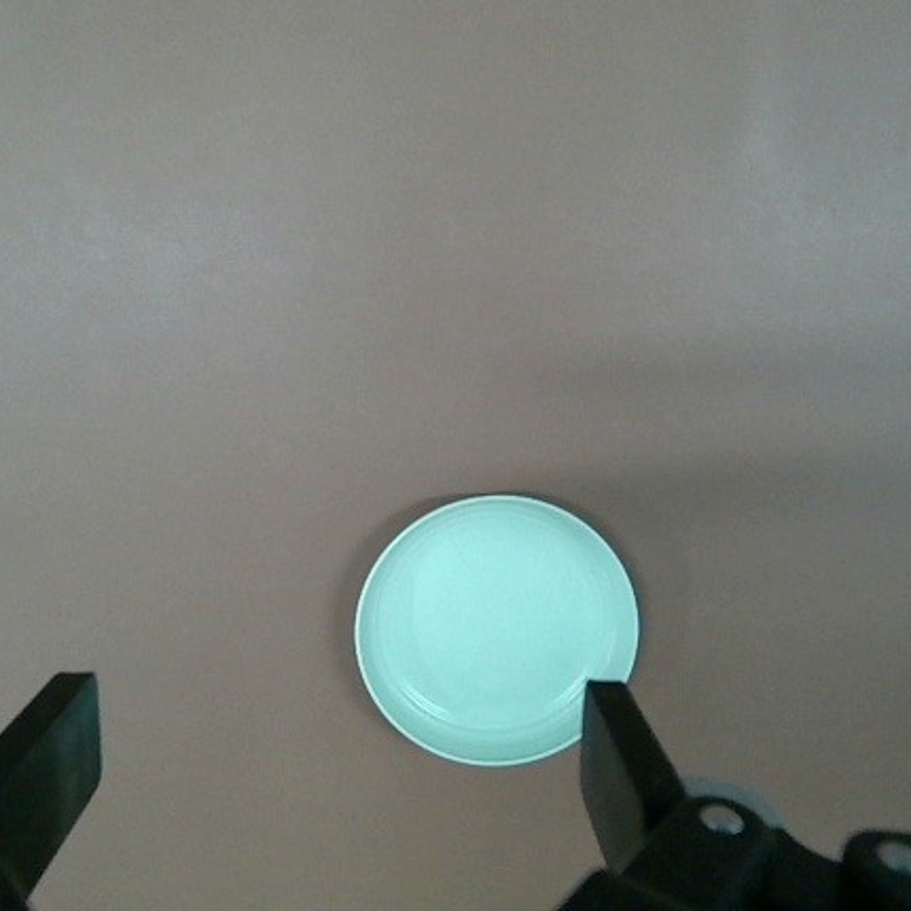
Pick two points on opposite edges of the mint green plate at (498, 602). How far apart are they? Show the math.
Physical span ~ 19.8 cm
Opposite edges: (407, 734), (582, 521)
Apparent span = sqrt((582 - 407)**2 + (734 - 521)**2) = 276 px
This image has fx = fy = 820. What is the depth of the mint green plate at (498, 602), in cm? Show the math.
Distance = focal length * physical span / apparent span = 820 * 19.8 / 276 = 58.8 cm
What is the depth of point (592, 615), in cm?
59.5
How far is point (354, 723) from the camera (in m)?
0.611
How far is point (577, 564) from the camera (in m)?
0.591
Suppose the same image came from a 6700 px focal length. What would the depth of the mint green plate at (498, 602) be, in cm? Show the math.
Distance = focal length * physical span / apparent span = 6700 * 19.8 / 276 = 480.7 cm
